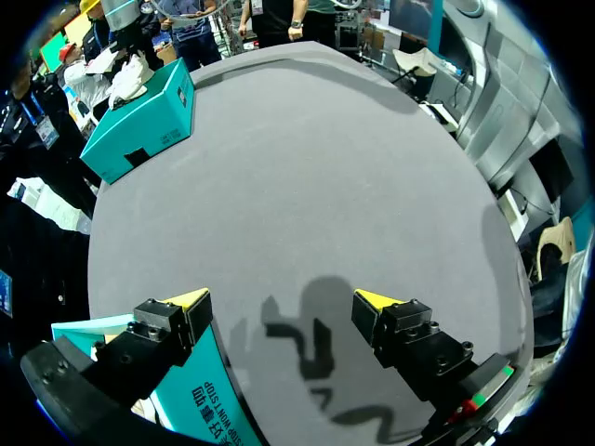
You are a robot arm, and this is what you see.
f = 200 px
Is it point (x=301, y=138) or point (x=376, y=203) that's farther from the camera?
point (x=301, y=138)
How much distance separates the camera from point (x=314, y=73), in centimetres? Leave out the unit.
48.3
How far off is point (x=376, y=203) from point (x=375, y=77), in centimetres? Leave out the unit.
49.8
